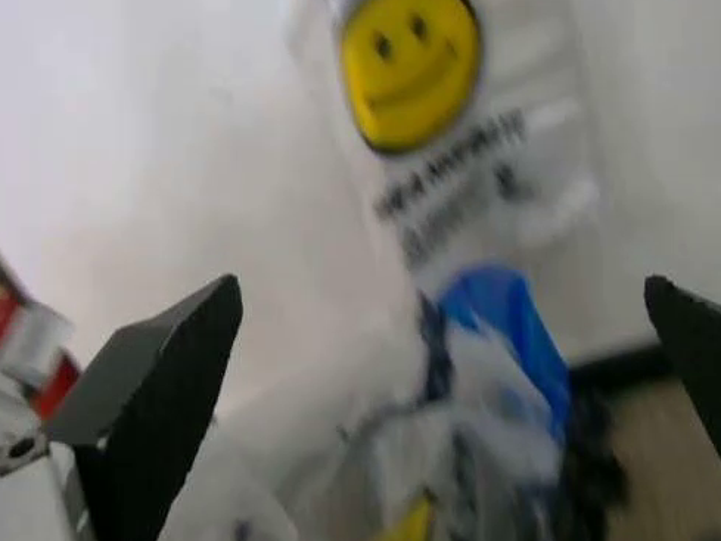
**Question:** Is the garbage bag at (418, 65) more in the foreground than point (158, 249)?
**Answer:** yes

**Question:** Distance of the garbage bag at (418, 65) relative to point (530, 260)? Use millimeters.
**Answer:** 220 millimetres

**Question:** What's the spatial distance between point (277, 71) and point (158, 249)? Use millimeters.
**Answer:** 305 millimetres

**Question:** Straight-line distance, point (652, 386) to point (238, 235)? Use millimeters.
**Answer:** 548 millimetres

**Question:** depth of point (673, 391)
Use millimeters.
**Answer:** 531 millimetres

